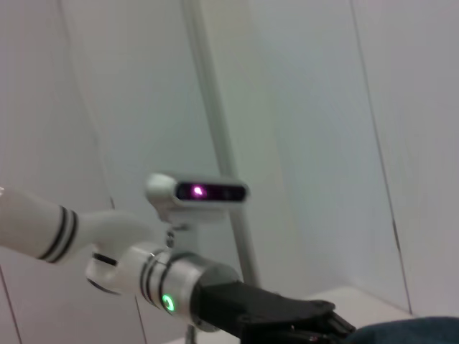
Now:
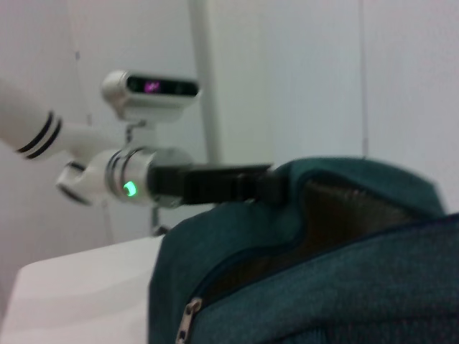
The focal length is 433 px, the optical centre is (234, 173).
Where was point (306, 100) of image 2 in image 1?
[336, 182]
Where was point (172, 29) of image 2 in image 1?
[197, 113]
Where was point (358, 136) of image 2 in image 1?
[398, 221]
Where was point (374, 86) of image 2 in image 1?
[409, 170]
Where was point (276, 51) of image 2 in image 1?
[300, 131]
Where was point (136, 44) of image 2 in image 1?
[163, 131]
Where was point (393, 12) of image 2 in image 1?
[419, 95]
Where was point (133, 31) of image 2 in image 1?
[159, 119]
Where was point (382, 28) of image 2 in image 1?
[409, 111]
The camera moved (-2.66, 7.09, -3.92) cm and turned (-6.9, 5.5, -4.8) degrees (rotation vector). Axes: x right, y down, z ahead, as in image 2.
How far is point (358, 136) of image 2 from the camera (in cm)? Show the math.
Match in image 1: (398, 221)
Lens distortion: small
With the camera's turn undone = (398, 221) rotated by (6.9, -5.5, 4.8) degrees = (349, 179)
Shift in y = 179 - 136 = 43 px
Pixels from centre = 179 - 173 = 6 px
Depth = (focal length · move down - pixels from centre · move ahead) / shift = (433 · 7.09 - 6 · (-3.92)) / 43 = (3069.97 - (-23.52)) / 43 = 3093.49 / 43 = 71.9 cm
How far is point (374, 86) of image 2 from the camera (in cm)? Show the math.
Match in image 1: (409, 170)
Lens distortion: small
With the camera's turn undone = (409, 170) rotated by (6.9, -5.5, 4.8) degrees = (365, 131)
Shift in y = 131 - 86 = 45 px
Pixels from centre = 131 - 173 = -42 px
Depth = (focal length · move down - pixels from centre · move ahead) / shift = (433 · 7.09 - (-42) · (-3.92)) / 45 = (3069.97 - 164.64) / 45 = 2905.33 / 45 = 64.6 cm
